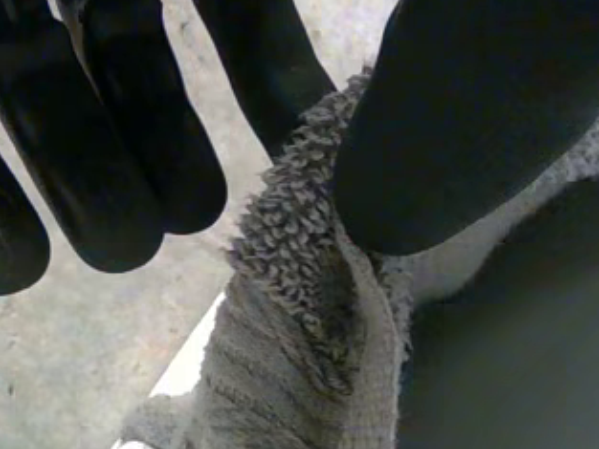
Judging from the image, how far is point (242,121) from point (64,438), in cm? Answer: Estimated: 32.3 cm.
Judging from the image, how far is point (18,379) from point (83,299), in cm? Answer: Estimated: 8.6 cm.
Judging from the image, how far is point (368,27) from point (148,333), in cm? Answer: Estimated: 36.8 cm.
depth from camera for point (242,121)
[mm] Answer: Looks like 697 mm.
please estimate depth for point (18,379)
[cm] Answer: Estimated at 58.9 cm.
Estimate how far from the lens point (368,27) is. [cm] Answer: It's 76.3 cm away.
